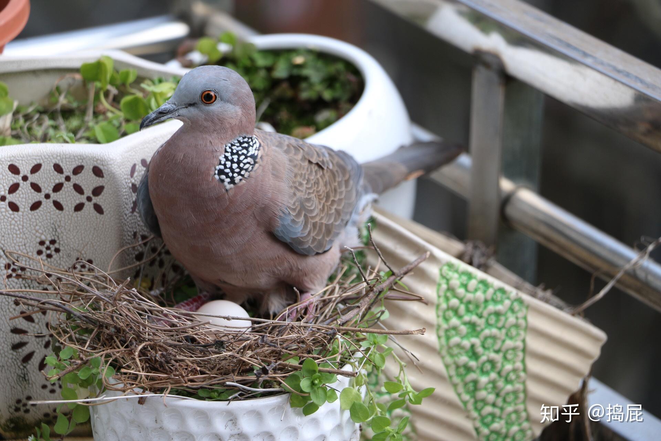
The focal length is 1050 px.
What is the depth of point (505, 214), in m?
0.716
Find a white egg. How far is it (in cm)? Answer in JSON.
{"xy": [224, 311], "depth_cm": 54.8}
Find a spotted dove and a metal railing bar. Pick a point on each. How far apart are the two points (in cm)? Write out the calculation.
Spotted dove: at (260, 193), depth ~ 54.1 cm
Metal railing bar: at (485, 149), depth ~ 70.5 cm
Difference in the image plane ~ 14.5 cm
Depth difference = 70.5 - 54.1 = 16.4 cm
Distance = sqrt(difference in the image plane**2 + depth difference**2) = sqrt(14.5**2 + 16.4**2) = 21.9 cm
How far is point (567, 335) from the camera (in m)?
0.613
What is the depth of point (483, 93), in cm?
68.8
